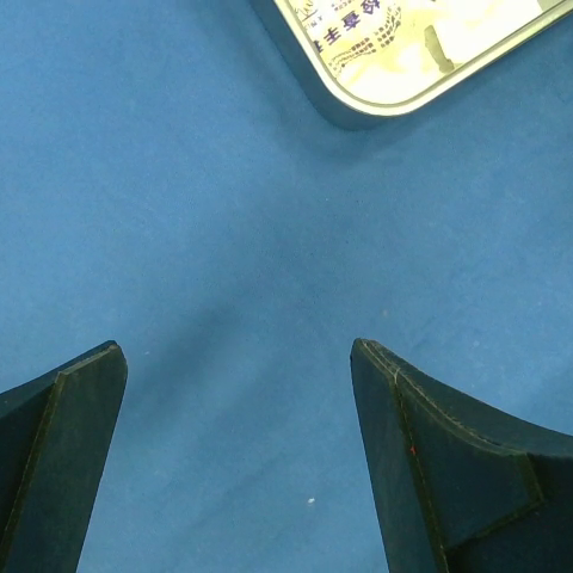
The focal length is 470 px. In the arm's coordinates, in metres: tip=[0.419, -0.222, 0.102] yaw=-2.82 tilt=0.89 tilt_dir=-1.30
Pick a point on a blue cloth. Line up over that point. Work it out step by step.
Blue cloth: pixel (100, 170)
Spot straight below the gripper: (233, 334)
Gap right in the image ≈ -0.061 m
Gap up in the image ≈ 0.078 m
Image right, in the arm's axes = (cos(yaw), sin(yaw)) = (cos(-2.82), sin(-2.82)) = (-0.949, -0.316)
Image up, in the arm's axes = (-sin(yaw), cos(yaw)) = (0.316, -0.949)
Move = gap right · image right + gap up · image up = -0.061 · (-0.949, -0.316) + 0.078 · (0.316, -0.949) = (0.083, -0.055) m
Target = tip + move = (0.419, -0.222) + (0.083, -0.055) = (0.502, -0.277) m
Distance to move = √(0.083² + (-0.055)²) = 0.100 m
Lined up to begin with (within 0.02 m)? 0.100 ≥ 0.02, so no
